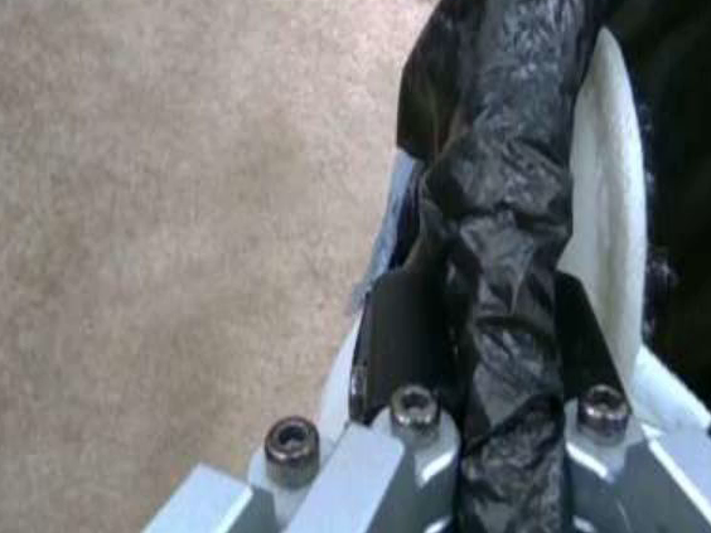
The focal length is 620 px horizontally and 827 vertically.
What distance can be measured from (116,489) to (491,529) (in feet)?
1.299

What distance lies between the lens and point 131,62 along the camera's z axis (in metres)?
0.602

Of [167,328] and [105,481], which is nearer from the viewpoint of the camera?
[105,481]

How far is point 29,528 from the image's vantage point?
41.2cm

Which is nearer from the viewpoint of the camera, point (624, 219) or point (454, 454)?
point (454, 454)

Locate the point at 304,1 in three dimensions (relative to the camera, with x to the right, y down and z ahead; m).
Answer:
(-0.055, -0.220, 0.691)

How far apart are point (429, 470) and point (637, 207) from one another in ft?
0.260

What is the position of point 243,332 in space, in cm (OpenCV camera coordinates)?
(-8.7, 3.9, 50.0)

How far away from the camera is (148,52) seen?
2.010ft

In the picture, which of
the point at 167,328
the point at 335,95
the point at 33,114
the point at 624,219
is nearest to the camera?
the point at 624,219

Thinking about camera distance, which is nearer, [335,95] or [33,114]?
[33,114]

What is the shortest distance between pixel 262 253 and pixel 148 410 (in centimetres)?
13.5

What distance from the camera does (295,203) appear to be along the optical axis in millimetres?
566

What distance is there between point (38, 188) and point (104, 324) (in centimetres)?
11.3

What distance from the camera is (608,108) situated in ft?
0.469

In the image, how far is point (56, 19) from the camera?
0.608m

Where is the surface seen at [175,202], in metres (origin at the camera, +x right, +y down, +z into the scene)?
(-0.151, -0.041, 0.542)

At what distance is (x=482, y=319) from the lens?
0.335ft

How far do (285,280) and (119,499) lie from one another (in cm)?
17.8

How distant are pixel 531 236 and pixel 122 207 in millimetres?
481

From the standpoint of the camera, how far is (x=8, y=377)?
45.2 cm

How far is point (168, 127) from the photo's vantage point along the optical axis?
0.576m

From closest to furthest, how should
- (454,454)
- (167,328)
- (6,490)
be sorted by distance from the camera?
(454,454), (6,490), (167,328)
